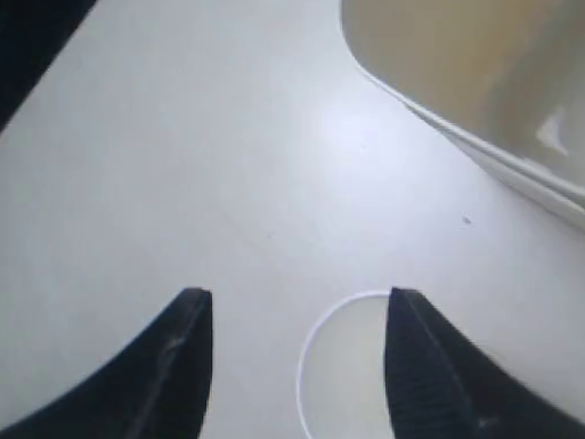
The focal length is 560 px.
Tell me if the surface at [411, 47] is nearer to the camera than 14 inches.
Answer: yep
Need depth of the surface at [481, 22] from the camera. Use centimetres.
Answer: 29.7 centimetres.
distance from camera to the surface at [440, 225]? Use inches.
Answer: Close to 12.7 inches.
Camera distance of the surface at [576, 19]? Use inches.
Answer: About 12.1 inches.
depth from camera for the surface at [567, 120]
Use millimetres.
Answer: It's about 297 millimetres away.
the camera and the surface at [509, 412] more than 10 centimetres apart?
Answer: nope
